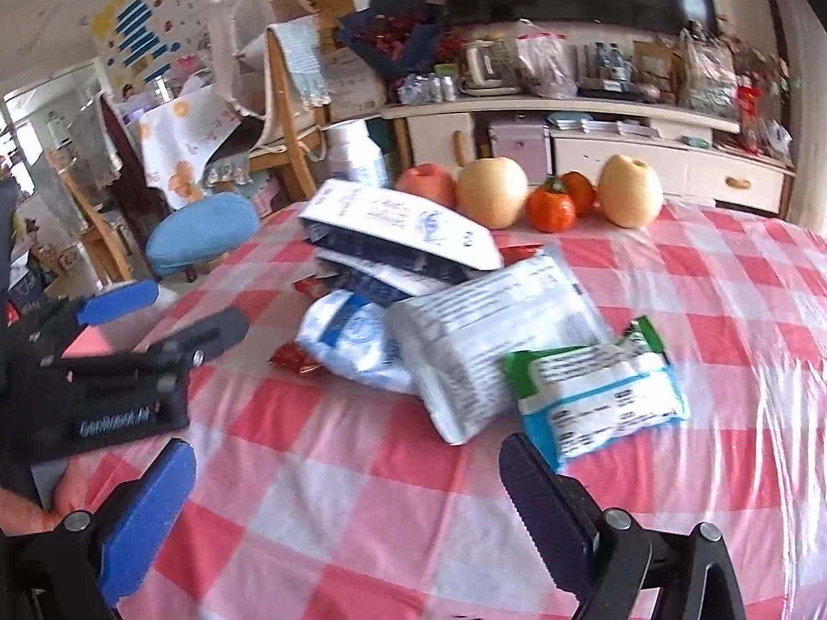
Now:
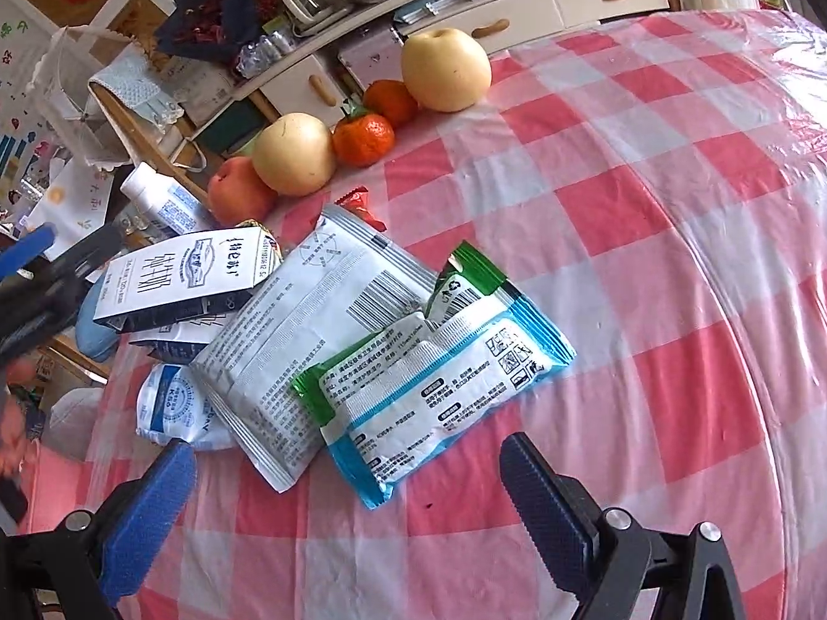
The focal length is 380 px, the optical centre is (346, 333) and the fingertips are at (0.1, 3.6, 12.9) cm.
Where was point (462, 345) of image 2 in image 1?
[645, 375]
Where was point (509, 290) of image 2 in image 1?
[665, 358]
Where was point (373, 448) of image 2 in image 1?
[572, 423]
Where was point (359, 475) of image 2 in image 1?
[542, 445]
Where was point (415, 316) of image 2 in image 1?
[613, 346]
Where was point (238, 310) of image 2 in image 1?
[457, 282]
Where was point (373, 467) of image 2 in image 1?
[564, 439]
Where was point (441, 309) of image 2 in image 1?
[630, 349]
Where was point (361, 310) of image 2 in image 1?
[563, 328]
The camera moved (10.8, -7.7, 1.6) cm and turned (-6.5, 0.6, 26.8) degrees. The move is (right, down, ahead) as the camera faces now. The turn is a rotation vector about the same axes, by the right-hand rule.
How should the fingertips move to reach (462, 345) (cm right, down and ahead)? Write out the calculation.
Same point in image 1: (645, 375)
Lens distortion: too large to triangulate
Depth ~ 14.5 cm
Right of the camera ~ 4.6 cm
Down from the camera ~ 0.5 cm
Offset = (right, down, depth) - fingertips = (4.6, 0.5, 14.5) - (0.1, 3.6, 12.9) = (4.5, -3.1, 1.6) cm
Is that point where the fingertips would close? no
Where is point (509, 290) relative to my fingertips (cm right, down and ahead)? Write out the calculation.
Same point in image 1: (665, 358)
Lens distortion: too large to triangulate
Depth ~ 15.6 cm
Right of the camera ~ 7.2 cm
Down from the camera ~ -1.9 cm
Offset = (right, down, depth) - fingertips = (7.2, -1.9, 15.6) - (0.1, 3.6, 12.9) = (7.1, -5.5, 2.7) cm
Is that point where the fingertips would close? no
